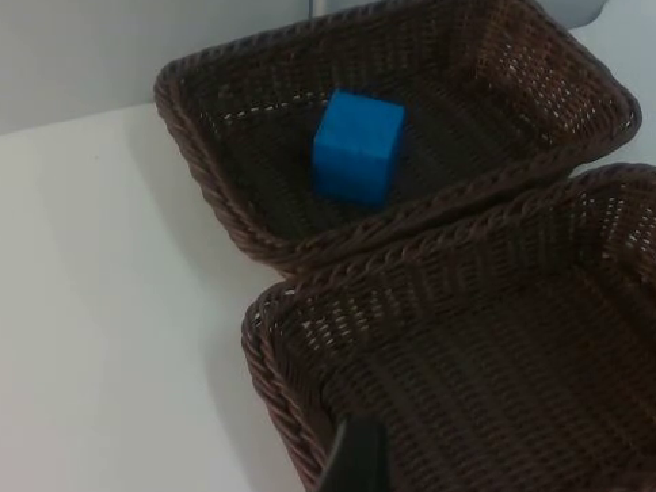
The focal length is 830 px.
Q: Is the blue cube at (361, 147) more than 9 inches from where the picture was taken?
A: yep
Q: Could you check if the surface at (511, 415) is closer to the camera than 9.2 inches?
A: nope
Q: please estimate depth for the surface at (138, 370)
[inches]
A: 19.7 inches
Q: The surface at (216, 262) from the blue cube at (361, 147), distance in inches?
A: 4.9 inches
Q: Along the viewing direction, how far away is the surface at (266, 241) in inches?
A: 18.6 inches
